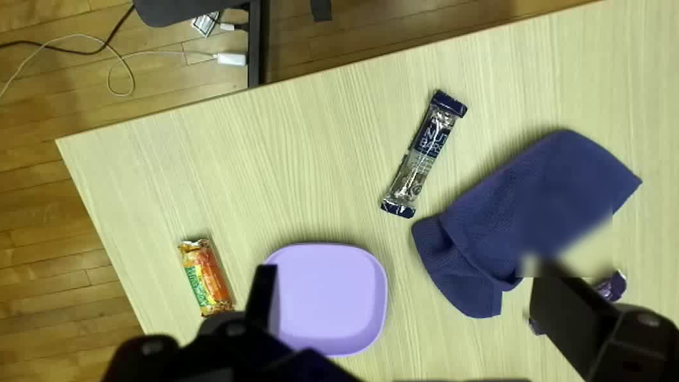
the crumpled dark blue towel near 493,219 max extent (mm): 275
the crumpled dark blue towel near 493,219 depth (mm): 603
